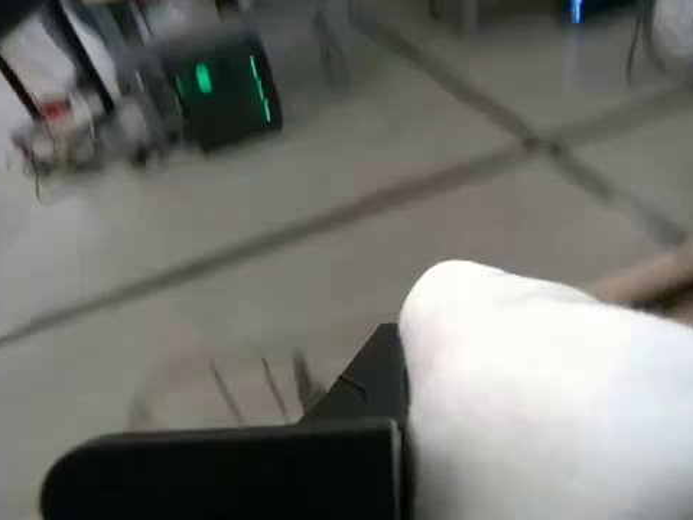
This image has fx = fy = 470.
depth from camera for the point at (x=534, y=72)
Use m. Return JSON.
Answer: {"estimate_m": 2.65}
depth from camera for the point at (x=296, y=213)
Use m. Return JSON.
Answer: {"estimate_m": 2.10}
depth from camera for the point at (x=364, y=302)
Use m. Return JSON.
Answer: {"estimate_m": 1.64}
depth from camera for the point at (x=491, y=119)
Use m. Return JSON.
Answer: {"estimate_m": 2.36}
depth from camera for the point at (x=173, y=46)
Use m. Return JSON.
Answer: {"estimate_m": 2.25}
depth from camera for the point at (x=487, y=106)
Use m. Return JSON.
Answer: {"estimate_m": 2.48}
